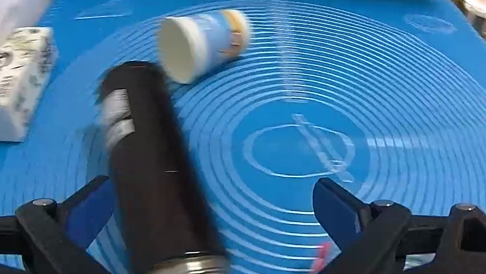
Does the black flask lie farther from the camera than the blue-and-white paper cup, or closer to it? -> closer
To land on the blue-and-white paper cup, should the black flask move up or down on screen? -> up
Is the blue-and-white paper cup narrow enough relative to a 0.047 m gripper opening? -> nope
